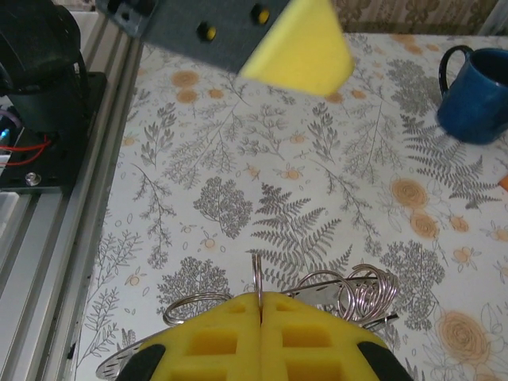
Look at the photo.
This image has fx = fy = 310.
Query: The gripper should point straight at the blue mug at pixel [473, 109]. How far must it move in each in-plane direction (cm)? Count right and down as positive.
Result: 25.7, -0.6
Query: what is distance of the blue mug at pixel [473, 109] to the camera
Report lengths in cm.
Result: 36.1
